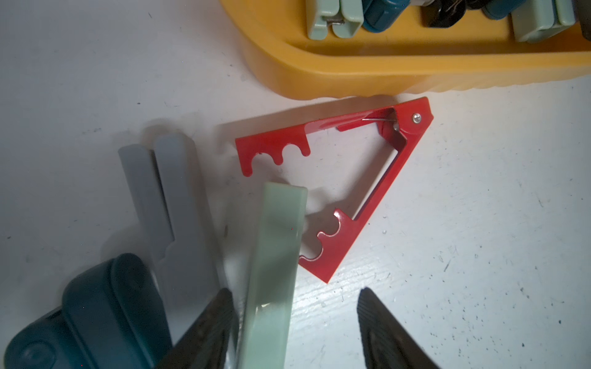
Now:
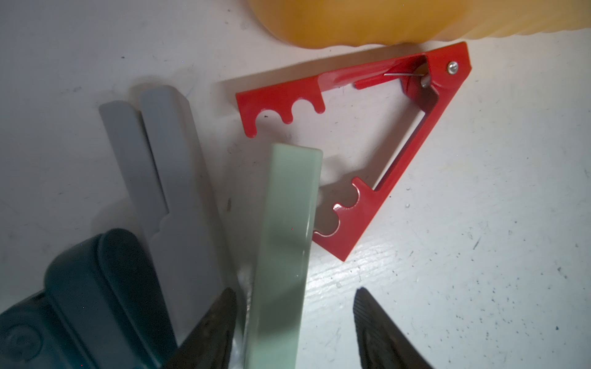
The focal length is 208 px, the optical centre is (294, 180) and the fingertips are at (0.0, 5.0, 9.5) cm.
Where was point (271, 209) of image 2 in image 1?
[262, 237]
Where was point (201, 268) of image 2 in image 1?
[201, 289]
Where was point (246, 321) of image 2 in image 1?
[238, 338]
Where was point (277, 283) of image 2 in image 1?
[267, 302]
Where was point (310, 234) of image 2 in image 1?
[297, 259]
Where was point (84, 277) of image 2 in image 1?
[97, 297]
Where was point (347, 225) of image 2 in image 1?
[329, 250]
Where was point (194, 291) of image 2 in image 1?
[194, 310]
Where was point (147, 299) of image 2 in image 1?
[151, 317]
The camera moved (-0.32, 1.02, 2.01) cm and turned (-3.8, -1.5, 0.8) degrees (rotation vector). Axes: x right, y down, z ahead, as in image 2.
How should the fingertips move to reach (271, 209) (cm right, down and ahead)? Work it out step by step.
In image 1: (262, 237)
Lens distortion: small, but non-square pixels can throw off triangulation
Depth ≈ 10.2 cm
Right of the camera = (x − centre x) × depth / focal length = (271 − 294) × 10.2 / 208 = -1.1 cm
Down from the camera = (y − centre y) × depth / focal length = (209 − 180) × 10.2 / 208 = 1.4 cm
Offset = (right, down, depth) − fingertips = (-1.1, 1.4, 10.2) − (0.0, 5.0, 9.5) = (-1.1, -3.6, 0.7) cm
Between the fingers? no
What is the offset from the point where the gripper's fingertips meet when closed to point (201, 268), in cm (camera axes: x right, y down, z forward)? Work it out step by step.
In image 1: (201, 289)
Lens distortion: small, but non-square pixels can throw off triangulation
Depth ≈ 10.5 cm
Right of the camera ≈ -4.7 cm
Down from the camera ≈ 4.2 cm
Offset = (right, down, depth) − fingertips = (-4.7, 4.2, 10.5) − (0.0, 5.0, 9.5) = (-4.7, -0.8, 1.0) cm
Between the fingers? maybe
